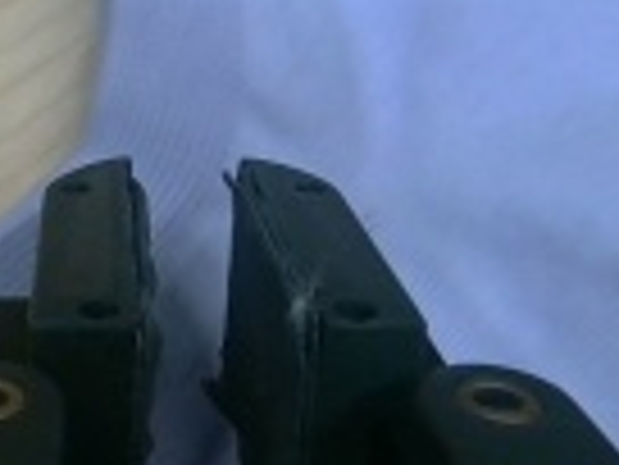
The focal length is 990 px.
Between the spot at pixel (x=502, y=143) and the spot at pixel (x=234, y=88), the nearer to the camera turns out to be the spot at pixel (x=234, y=88).
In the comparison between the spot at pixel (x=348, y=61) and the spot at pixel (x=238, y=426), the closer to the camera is the spot at pixel (x=238, y=426).
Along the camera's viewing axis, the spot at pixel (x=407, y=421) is 0.074 meters out.
